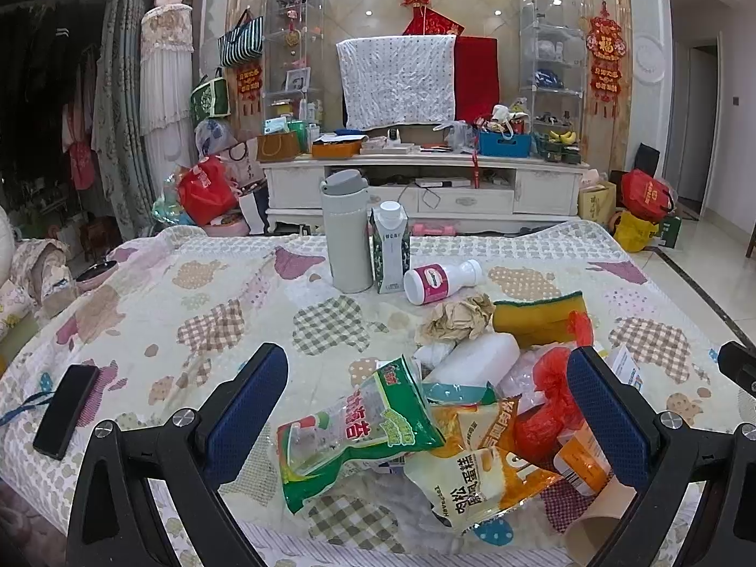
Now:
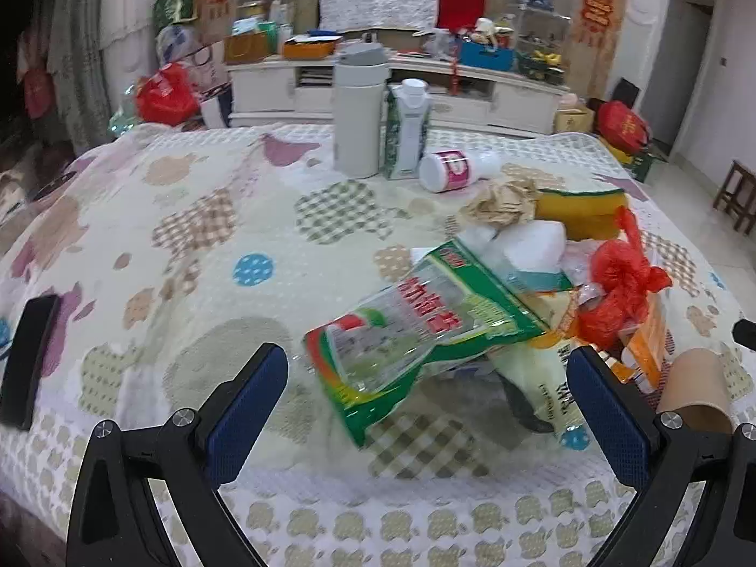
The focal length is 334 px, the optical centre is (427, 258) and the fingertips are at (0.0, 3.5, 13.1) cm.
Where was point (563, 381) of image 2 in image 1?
[459, 486]
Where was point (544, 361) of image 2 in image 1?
[442, 468]
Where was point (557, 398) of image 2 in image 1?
[452, 499]
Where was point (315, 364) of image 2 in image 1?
[279, 450]
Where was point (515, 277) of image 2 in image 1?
[455, 390]
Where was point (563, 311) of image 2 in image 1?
[491, 422]
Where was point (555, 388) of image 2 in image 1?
[450, 491]
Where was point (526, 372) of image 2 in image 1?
[425, 476]
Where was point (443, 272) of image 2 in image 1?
[377, 388]
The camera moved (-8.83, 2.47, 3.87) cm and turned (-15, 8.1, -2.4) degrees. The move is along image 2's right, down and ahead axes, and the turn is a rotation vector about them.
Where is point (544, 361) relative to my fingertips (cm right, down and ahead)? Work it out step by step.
Match in image 1: (442, 468)
Lens distortion: significant, but it mostly cancels in the depth
Corrected for the turn = (442, 468) rotated by (15, -8.1, 2.4) degrees = (389, 361)
Parallax in x = 389 - 544 = -155 px
Pixels from centre = 389 - 427 = -38 px
Depth = (focal length * move right - pixels from centre * move ahead) / parallax = (334 * (-8.83) - (-38) * 3.87) / (-155) = (-2949.22 - (-147.06)) / (-155) = -2802.16 / (-155) = 18.1 cm
Right of the camera ≈ 6.9 cm
Down from the camera ≈ 6.0 cm
Offset = (right, down, depth) - fingertips = (6.9, 6.0, 18.1) - (0.0, 3.5, 13.1) = (6.9, 2.5, 5.0) cm
If I closed now, would that point be between the fingertips? no
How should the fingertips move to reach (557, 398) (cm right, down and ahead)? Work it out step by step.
Match in image 1: (452, 499)
Lens distortion: too large to triangulate
Depth ≈ 16.3 cm
Right of the camera ≈ 7.2 cm
Down from the camera ≈ 7.7 cm
Offset = (right, down, depth) - fingertips = (7.2, 7.7, 16.3) - (0.0, 3.5, 13.1) = (7.2, 4.2, 3.2) cm
If I closed now, would that point be between the fingertips? no
